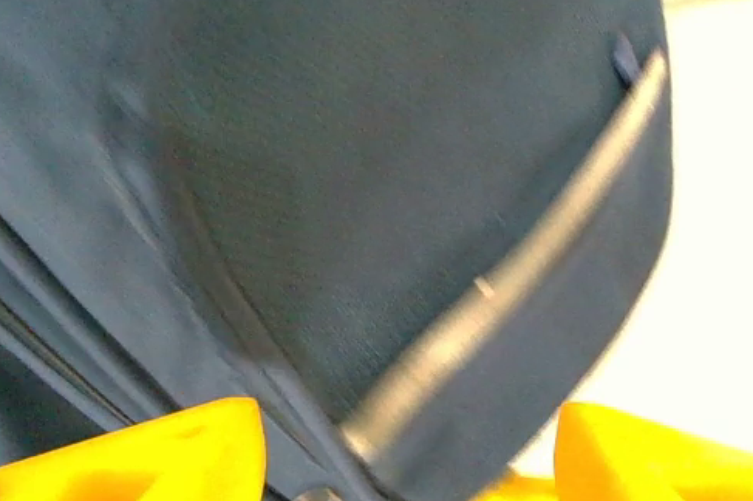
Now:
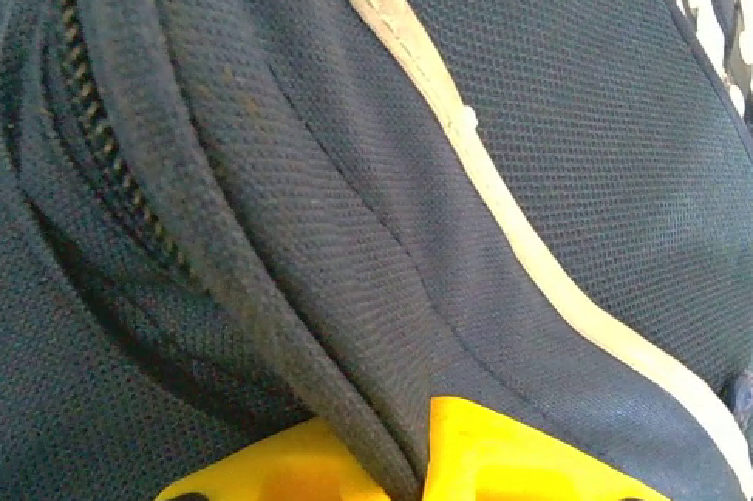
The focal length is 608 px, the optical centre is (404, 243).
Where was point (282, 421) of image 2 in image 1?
moved
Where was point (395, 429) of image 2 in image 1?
on the gripper
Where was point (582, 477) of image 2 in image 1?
on the gripper
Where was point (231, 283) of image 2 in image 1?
moved
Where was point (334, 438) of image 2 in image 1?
on the gripper
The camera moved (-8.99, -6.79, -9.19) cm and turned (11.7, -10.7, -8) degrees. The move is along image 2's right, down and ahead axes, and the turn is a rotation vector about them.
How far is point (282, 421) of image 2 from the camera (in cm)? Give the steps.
Match in image 1: it moved, so can't triangulate
Estimated depth ~ 8.3 cm
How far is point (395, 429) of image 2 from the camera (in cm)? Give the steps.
Match in image 1: it moves with the camera, so can't triangulate
Estimated depth ~ 7.1 cm
